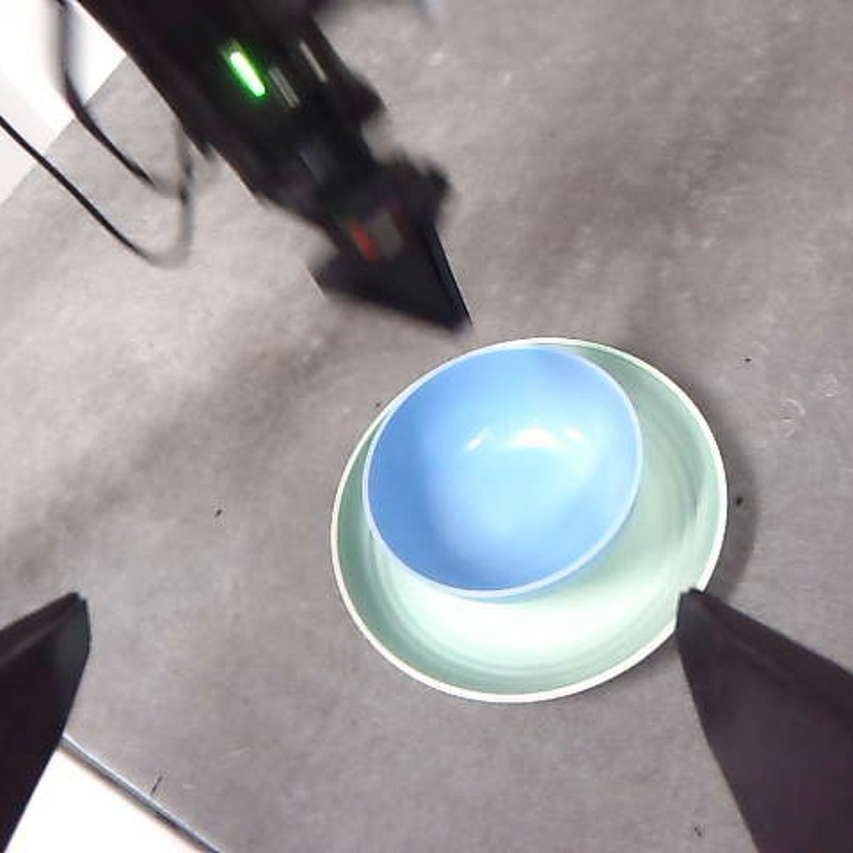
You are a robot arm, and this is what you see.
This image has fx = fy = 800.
can u tell if the bowl @ <503, 466> is left or right of gripper
Return JSON. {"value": "right"}
How far in front of the end effector tip, along its axis, is the plate @ <635, 613>? Measure in cm. Return JSON. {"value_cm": 20.6}
How much does the wrist need to advance for the fingertips to be even with the bowl @ <503, 466>? Measure in cm. Return JSON. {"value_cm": 30.0}
how far is the plate @ <635, 613> off the gripper centerline, left or right? Measure in cm. Return JSON. Positive means left. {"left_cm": -11.5}
